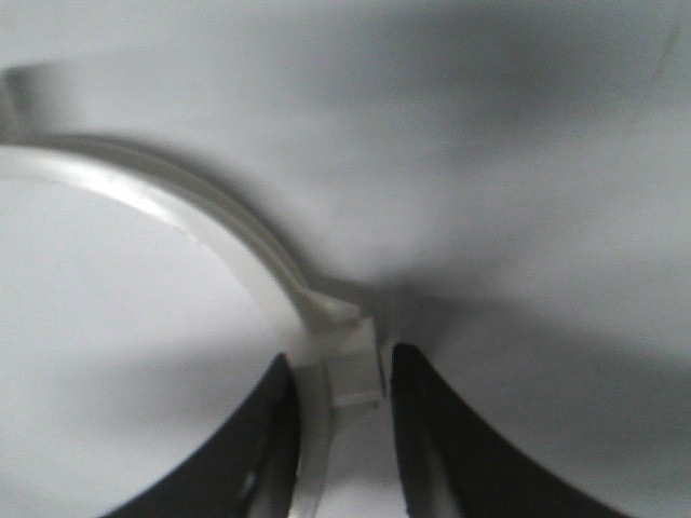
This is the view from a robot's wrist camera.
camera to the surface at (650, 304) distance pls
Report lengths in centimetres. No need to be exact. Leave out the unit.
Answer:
12
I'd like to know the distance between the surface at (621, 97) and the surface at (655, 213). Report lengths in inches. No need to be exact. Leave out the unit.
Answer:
1
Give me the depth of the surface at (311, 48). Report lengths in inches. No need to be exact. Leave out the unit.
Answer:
4
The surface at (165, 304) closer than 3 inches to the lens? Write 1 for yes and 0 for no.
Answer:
0
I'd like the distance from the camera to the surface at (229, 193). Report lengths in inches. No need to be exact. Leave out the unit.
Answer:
5
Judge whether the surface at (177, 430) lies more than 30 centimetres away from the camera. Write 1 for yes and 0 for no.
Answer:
0
